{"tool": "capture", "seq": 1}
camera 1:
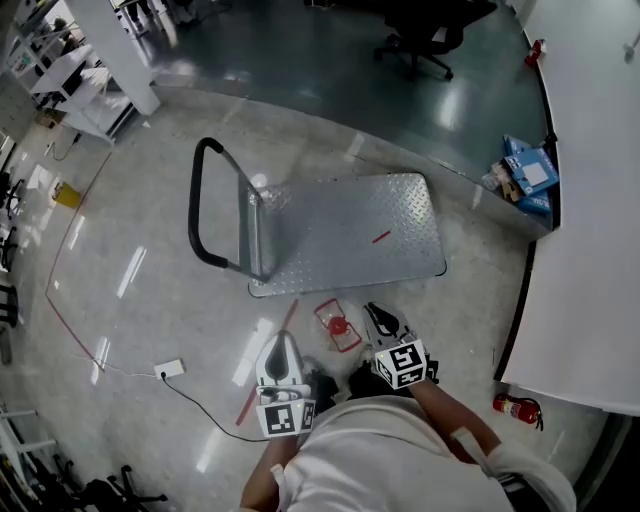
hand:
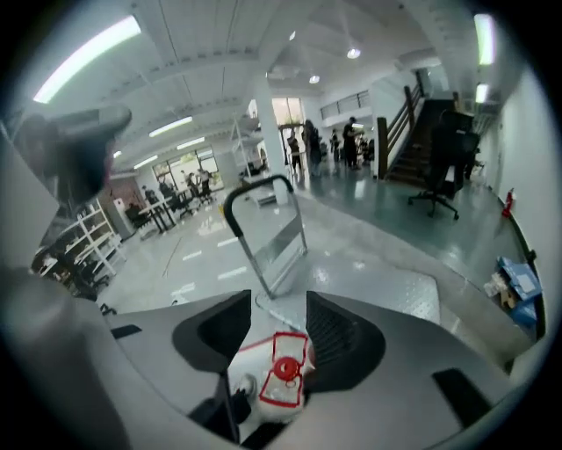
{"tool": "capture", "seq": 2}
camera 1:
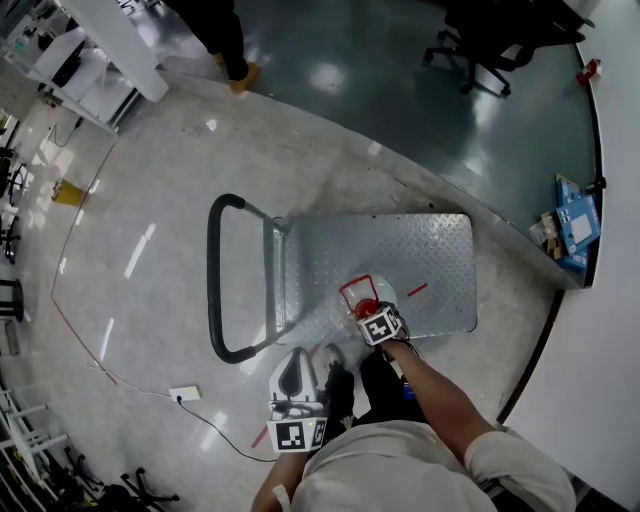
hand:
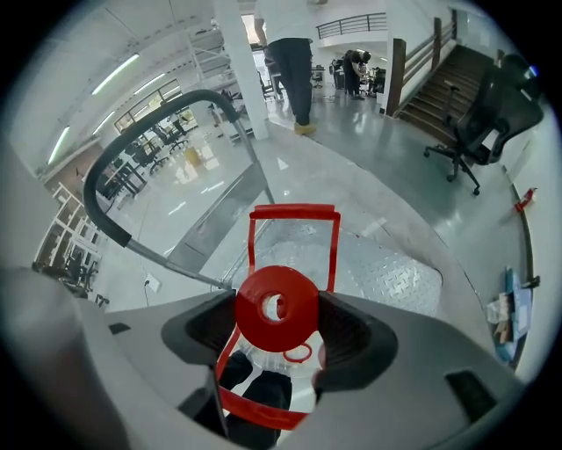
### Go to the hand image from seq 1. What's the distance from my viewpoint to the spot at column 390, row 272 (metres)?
0.71 m

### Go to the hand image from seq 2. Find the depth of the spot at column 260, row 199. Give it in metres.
1.16 m

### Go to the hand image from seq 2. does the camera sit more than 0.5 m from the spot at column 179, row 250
no

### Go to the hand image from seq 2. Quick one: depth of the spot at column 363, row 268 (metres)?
0.53 m

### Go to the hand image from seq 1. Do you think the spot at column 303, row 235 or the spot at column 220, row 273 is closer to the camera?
the spot at column 303, row 235

